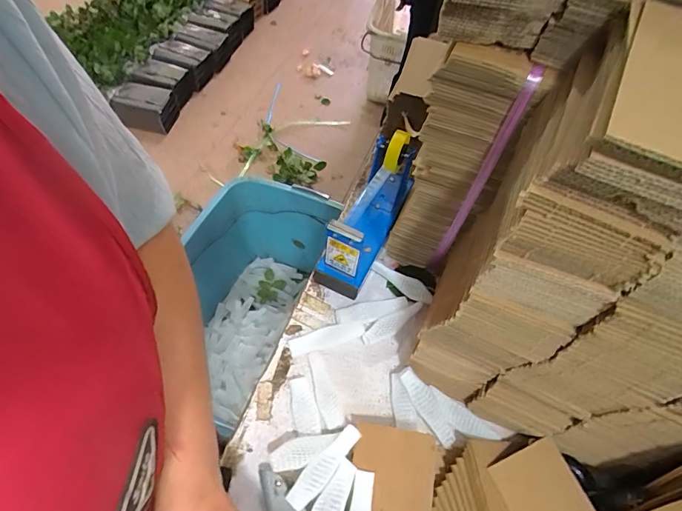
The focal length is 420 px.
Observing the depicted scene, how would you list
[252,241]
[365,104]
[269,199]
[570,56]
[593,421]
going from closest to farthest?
[570,56]
[593,421]
[269,199]
[252,241]
[365,104]

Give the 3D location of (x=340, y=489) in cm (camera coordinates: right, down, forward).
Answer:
(0.0, 21.5, 38.7)

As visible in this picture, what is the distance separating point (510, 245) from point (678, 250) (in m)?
0.086

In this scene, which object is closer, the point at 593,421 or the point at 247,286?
the point at 593,421

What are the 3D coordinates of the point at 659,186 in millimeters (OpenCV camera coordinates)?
(154, -33, 204)

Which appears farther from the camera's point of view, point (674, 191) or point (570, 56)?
point (570, 56)

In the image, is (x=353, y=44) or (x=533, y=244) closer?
(x=533, y=244)

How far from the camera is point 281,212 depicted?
1327mm

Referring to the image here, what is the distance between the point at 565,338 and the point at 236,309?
1.177 meters

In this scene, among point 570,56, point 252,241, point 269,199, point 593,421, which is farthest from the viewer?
point 252,241

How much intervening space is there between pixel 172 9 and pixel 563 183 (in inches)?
98.85

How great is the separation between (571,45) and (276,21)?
2.640m

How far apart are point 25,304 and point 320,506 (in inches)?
13.09

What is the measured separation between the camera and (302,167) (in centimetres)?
181.0

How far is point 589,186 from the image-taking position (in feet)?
0.758

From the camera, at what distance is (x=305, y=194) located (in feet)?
4.055

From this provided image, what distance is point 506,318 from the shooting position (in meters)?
0.324

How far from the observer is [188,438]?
292 millimetres

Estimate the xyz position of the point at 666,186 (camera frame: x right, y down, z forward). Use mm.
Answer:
(156, -33, 203)

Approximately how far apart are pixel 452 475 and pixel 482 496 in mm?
31

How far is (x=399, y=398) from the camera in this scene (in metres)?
0.463

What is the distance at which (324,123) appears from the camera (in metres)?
2.134

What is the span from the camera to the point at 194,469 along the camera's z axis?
28.9cm
